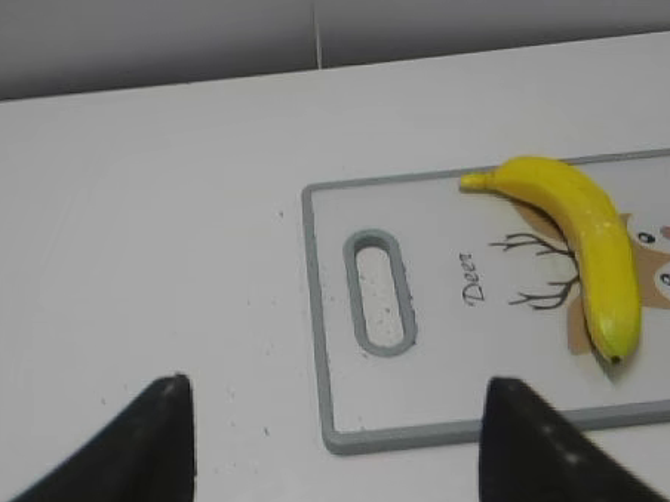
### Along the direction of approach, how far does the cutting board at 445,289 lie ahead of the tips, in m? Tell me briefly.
0.367 m.

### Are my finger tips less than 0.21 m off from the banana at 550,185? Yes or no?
no

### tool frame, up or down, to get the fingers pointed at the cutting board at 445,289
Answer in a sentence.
It's down in the gripper's frame.

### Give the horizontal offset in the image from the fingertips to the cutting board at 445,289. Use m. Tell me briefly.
0.082 m right, roughly.

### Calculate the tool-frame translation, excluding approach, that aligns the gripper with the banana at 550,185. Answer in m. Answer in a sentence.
Move the gripper 0.160 m right and 0.076 m down.

